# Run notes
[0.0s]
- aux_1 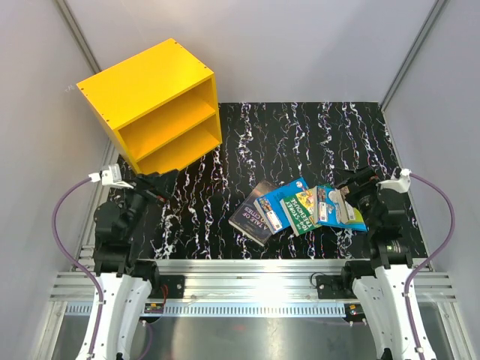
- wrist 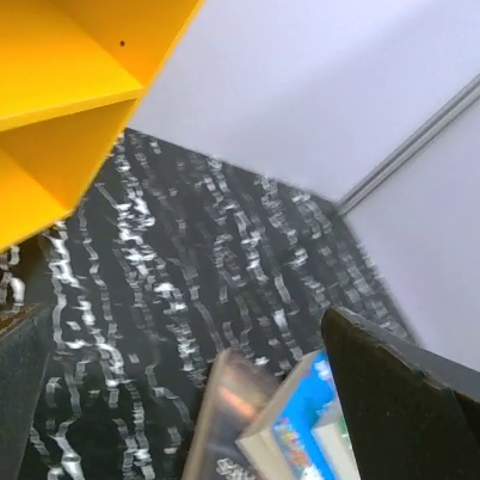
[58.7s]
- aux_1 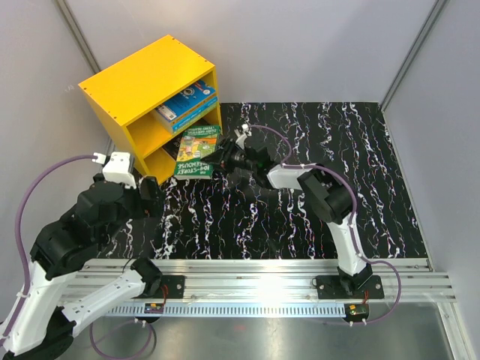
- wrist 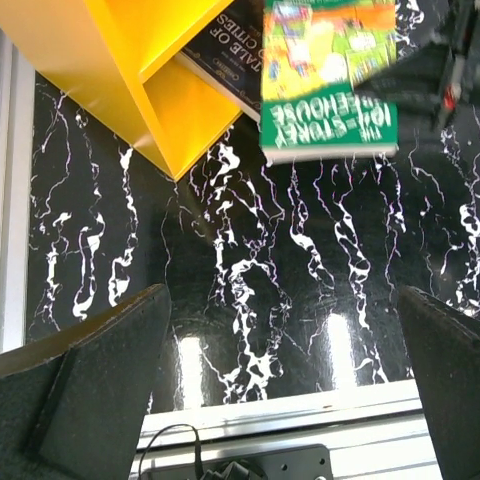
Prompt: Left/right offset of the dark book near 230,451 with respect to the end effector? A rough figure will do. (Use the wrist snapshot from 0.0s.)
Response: I'd say 3 centimetres right.

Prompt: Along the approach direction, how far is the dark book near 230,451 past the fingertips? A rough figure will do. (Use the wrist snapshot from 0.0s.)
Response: Something like 6 centimetres.

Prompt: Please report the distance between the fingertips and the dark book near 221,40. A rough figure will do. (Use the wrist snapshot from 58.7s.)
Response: 44 centimetres away.

